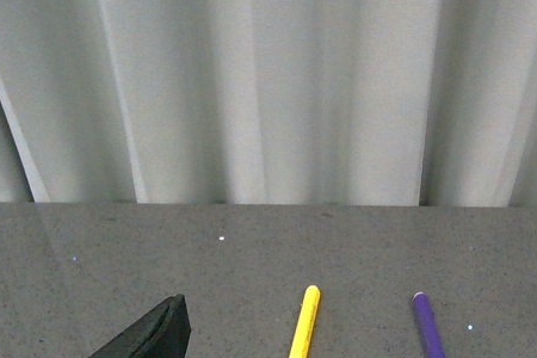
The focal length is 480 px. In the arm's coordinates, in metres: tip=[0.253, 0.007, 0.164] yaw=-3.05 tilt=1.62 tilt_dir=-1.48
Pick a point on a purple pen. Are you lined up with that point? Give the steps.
Purple pen: at (430, 337)
Where the gripper would land if lowered vertically: below the picture
Error right in the picture ≈ 0.093 m
Error up in the picture ≈ 0.265 m
Picture right, in the arm's axes = (cos(yaw), sin(yaw)) = (cos(-3.05), sin(-3.05)) = (-0.996, -0.091)
Picture up, in the arm's axes = (-sin(yaw), cos(yaw)) = (0.091, -0.996)
Move = error right × picture right + error up × picture up = 0.093 × (-0.996, -0.091) + 0.265 × (0.091, -0.996) = (-0.069, -0.272) m
Target = tip + move = (0.253, 0.007) + (-0.069, -0.272) = (0.184, -0.265) m
Distance to move = √((-0.069)² + (-0.272)²) = 0.281 m
Lined up (within 0.02 m)? 0.281 ≥ 0.02, so no
